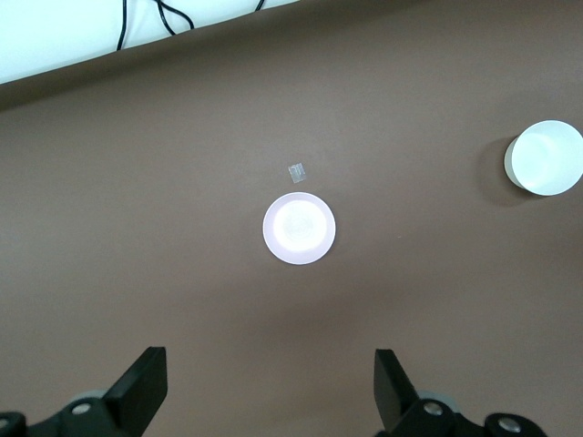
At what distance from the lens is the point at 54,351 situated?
2.139 ft

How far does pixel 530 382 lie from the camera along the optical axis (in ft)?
2.048

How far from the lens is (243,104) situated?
610 millimetres

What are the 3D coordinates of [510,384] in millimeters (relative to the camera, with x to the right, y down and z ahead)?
(387, 291, 627)

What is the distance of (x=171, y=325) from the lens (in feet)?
2.103

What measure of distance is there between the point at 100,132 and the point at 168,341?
0.395m

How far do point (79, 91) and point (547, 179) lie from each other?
825mm

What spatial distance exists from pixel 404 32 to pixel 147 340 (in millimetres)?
709

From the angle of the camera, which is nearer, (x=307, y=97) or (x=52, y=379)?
(x=307, y=97)

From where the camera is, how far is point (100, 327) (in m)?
0.646

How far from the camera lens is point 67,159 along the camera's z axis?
62.7 cm

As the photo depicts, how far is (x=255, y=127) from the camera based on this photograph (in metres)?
0.612

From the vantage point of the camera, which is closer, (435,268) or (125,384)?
(125,384)

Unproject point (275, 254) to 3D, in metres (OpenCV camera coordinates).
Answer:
(-0.033, 0.055, 0.614)

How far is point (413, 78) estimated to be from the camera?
598mm

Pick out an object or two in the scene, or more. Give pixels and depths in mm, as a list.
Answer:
- pink bowl (300, 227): 621 mm
- white bowl (545, 157): 592 mm

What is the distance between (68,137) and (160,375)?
0.630 metres

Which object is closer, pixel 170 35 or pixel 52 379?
pixel 170 35
